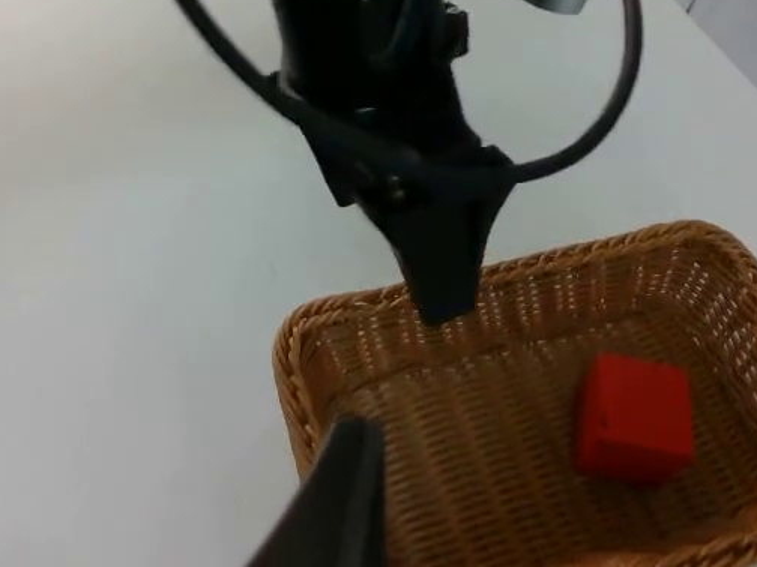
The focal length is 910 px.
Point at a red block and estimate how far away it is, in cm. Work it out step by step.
Location: (634, 431)
Edge pixels: (633, 482), (640, 360)
Apparent size = √((640 − 633)² + (482 − 360)²) = 122 px
Actual size ≈ 6.8 cm
Distance = focal length × actual size ÷ apparent size = 910 × 6.8 ÷ 122 = 50.7 cm
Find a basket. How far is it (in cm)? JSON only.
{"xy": [470, 395], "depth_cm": 52.5}
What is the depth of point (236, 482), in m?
0.495
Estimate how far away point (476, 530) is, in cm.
48.2
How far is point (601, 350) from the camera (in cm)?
55.4
